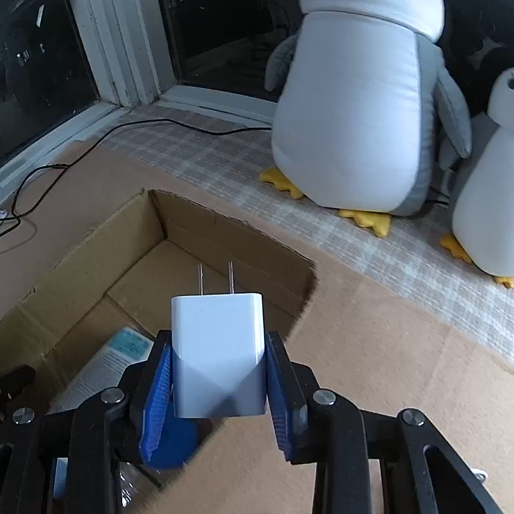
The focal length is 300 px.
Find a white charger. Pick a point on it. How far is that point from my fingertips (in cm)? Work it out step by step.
Where the fingertips would meet: pixel (219, 345), depth ≈ 12.9 cm
White charger: pixel (217, 331), depth ≈ 10.5 cm
Forward = object depth - fingertip depth = 10.5 - 12.9 = -2.4 cm
Right of the fingertips ≈ -0.1 cm
Down from the fingertips ≈ -1.2 cm
Total distance = √(forward² + right² + down²) = √((-2.4)² + (-0.1)² + (-1.2)²) = 2.7 cm
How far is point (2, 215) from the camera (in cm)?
35.9
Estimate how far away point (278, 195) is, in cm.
31.8
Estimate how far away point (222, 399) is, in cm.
9.9
